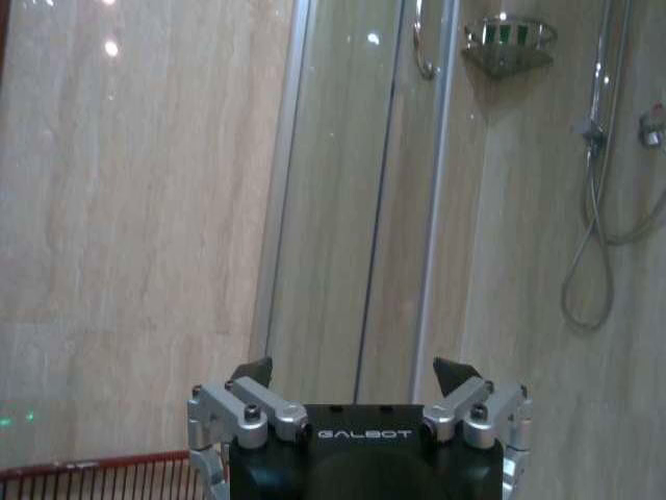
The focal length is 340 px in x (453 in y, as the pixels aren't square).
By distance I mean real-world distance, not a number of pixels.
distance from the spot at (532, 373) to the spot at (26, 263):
132.4 centimeters
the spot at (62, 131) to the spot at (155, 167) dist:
15.7 centimeters
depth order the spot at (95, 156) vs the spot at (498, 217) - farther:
the spot at (498, 217)
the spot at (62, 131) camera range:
63.1 centimeters
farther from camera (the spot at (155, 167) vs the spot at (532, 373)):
the spot at (532, 373)
